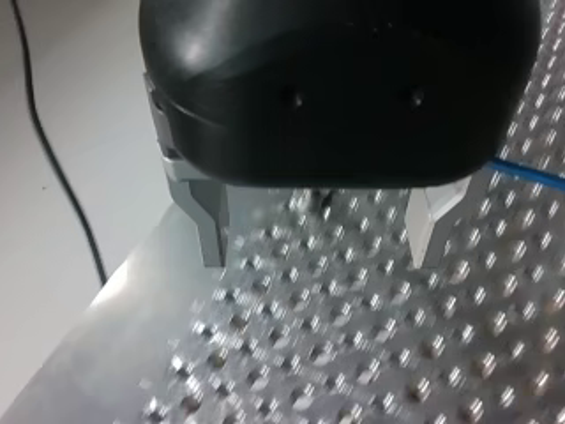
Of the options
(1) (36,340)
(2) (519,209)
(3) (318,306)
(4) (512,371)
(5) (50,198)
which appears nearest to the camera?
(4) (512,371)

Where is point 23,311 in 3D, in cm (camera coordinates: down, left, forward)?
(20.6, 53.3, 110.4)

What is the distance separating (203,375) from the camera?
0.22 metres

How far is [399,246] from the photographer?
0.26 meters

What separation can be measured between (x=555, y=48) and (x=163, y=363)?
0.991 feet

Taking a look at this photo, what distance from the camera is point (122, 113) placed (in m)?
1.50

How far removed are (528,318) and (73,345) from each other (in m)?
0.20

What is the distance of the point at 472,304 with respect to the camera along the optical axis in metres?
0.23

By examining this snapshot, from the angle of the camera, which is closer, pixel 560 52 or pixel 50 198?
pixel 560 52

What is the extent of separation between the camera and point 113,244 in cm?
117.8

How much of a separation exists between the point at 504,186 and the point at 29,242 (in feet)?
3.93

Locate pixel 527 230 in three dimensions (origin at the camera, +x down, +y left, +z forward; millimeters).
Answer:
(9, -114, 252)

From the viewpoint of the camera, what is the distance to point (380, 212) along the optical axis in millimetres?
271

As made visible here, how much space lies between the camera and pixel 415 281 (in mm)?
241

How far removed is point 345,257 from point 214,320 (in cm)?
6.9

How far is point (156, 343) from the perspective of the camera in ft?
0.78

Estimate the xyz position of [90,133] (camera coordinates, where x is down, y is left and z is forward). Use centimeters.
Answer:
(-21.3, 51.9, 146.4)

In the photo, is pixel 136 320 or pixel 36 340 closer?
pixel 136 320

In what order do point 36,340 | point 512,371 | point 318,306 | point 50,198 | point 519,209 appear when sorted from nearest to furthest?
point 512,371
point 318,306
point 519,209
point 36,340
point 50,198

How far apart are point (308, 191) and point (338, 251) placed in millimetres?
41

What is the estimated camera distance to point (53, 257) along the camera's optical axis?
47.36 inches
